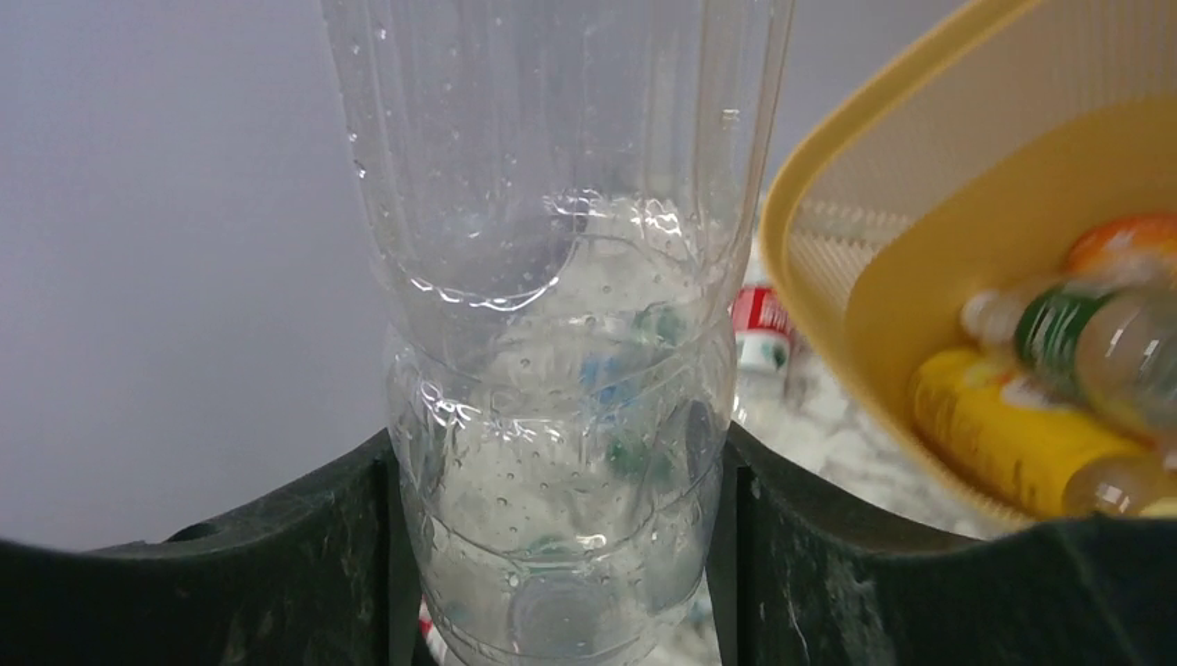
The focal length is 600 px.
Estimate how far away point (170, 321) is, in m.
0.676
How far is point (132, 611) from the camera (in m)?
0.050
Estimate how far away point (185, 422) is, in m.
0.714
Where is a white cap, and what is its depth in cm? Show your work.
Pixel: (970, 312)
Edges: (967, 333), (984, 292)
Apparent span = sqrt((984 - 967)**2 + (333 - 292)**2) = 44 px
Physical span ~ 2.9 cm
Distance from the camera = focal length * physical span / apparent span = 600 * 2.9 / 44 = 39.5 cm
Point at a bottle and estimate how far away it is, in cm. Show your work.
Pixel: (1011, 433)
Edges: (1009, 501), (1070, 405)
Apparent span = sqrt((1070 - 1009)**2 + (501 - 405)**2) = 114 px
Physical span ~ 5.6 cm
Distance from the camera = focal length * physical span / apparent span = 600 * 5.6 / 114 = 29.5 cm
